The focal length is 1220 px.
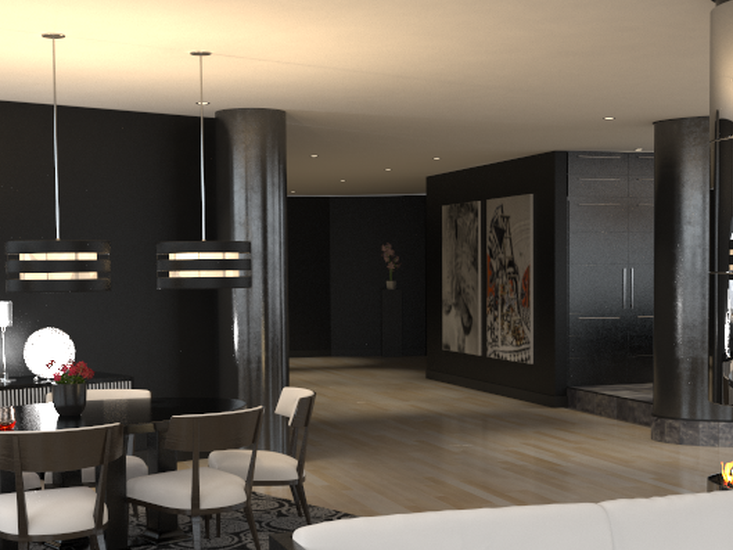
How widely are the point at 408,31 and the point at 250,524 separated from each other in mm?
2682

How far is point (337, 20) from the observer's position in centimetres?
606

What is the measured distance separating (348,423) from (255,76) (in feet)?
16.3

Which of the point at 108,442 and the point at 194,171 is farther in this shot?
the point at 194,171

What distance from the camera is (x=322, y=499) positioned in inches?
315

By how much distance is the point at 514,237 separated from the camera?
45.7 ft

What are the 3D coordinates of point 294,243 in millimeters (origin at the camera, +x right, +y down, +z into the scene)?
(-1220, -530, 20660)

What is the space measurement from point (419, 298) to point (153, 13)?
15.3 m

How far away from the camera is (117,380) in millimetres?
8562

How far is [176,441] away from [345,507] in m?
2.00

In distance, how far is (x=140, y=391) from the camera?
7.28 meters

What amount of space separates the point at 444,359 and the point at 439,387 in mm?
688

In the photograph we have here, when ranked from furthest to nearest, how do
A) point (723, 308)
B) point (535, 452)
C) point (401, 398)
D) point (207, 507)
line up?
1. point (401, 398)
2. point (535, 452)
3. point (207, 507)
4. point (723, 308)

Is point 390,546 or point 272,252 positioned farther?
point 272,252

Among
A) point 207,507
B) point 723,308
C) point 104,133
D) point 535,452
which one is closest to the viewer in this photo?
point 723,308

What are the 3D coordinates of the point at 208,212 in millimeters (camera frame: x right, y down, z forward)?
(-1266, -496, 9789)

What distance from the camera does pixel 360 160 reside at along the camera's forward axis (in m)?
13.9

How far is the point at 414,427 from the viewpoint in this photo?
38.0 feet

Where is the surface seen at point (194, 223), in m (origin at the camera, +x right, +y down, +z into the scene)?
(-1.37, -0.40, 9.71)

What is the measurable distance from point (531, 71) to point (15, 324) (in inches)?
158

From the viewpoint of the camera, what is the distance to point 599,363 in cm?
1322

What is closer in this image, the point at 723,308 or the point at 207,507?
the point at 723,308

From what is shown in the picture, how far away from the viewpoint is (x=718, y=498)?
3846 millimetres
